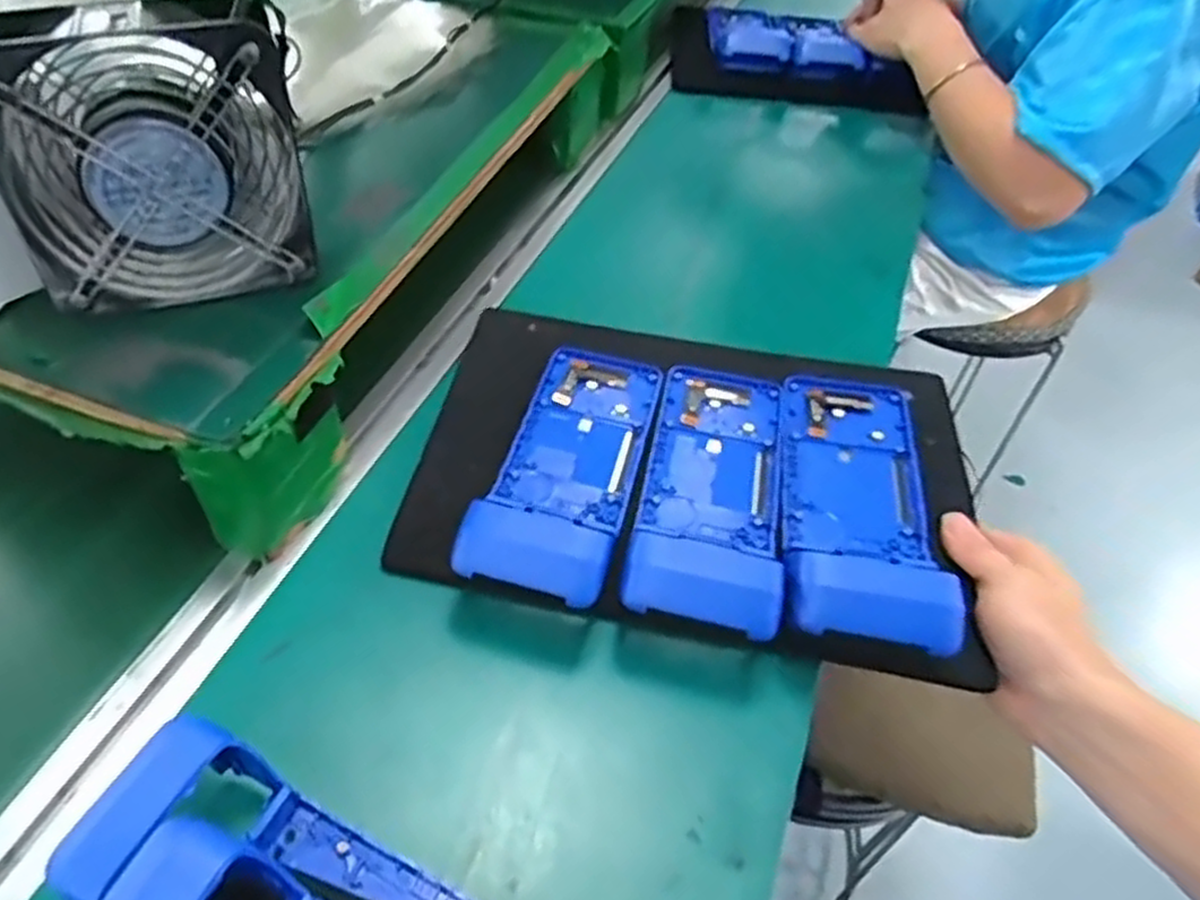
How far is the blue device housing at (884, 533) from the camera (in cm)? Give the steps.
Opposite edges: (870, 384), (875, 640)
Actual span ≈ 15.6 cm
Span in the image = √((875 − 870)² + (640 − 384)²) = 256 px
Focal length ≈ 790 px
Distance = focal length × actual span ÷ span in the image = 790 × 15.6 ÷ 256 = 48.1 cm
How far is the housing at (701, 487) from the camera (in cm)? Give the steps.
Opposite edges: (746, 376), (697, 621)
Actual span ≈ 15.3 cm
Span in the image = √((746 − 697)² + (621 − 376)²) = 250 px
Distance = focal length × actual span ÷ span in the image = 790 × 15.3 ÷ 250 = 48.3 cm
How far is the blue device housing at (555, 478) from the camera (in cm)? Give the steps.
Opposite edges: (589, 351), (521, 587)
Actual span ≈ 15.4 cm
Span in the image = √((589 − 521)² + (587 − 351)²) = 246 px
Distance = focal length × actual span ÷ span in the image = 790 × 15.4 ÷ 246 = 49.5 cm
